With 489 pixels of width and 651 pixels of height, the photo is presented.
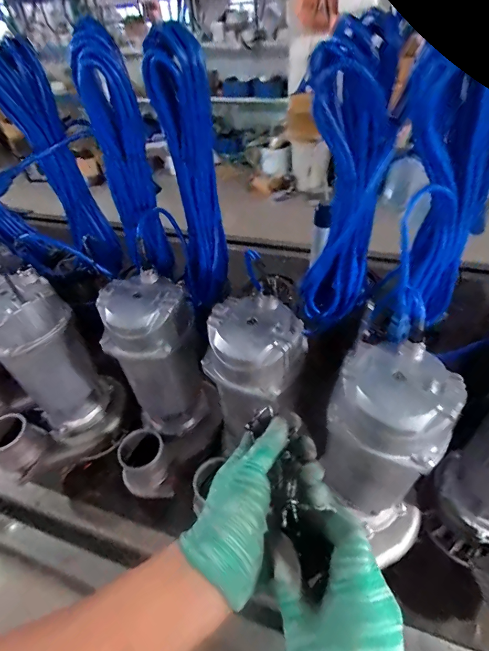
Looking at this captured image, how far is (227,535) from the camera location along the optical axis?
0.905ft

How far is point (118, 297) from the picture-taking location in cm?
51.5

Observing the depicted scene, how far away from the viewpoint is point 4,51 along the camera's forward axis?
1.409 feet

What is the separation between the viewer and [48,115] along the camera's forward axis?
0.524m

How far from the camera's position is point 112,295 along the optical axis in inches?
20.31

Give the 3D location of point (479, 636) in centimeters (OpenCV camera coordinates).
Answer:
(33.9, 45.0, 50.9)

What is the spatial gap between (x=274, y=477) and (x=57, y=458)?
51.8 cm

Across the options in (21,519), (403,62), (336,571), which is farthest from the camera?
(21,519)

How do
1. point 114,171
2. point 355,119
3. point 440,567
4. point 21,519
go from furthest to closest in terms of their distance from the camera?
point 21,519 → point 440,567 → point 114,171 → point 355,119

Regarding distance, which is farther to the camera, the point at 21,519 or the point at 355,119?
the point at 21,519

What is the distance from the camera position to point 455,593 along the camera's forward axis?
54.6 centimetres

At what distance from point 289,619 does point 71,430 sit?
57.8 centimetres

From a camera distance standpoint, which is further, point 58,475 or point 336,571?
point 58,475

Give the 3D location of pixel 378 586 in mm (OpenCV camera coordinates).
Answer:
(92, 180, 243)

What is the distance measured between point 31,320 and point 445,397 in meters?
0.583

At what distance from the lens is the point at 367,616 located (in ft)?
0.749

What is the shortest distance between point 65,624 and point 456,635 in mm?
555

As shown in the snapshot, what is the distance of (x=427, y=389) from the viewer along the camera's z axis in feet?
1.186

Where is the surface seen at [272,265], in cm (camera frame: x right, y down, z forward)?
(9.6, -21.0, 123.4)

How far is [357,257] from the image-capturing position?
0.488 m

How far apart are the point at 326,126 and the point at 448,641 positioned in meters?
0.713

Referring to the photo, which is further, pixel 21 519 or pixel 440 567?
pixel 21 519

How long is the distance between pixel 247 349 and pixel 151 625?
10.69 inches
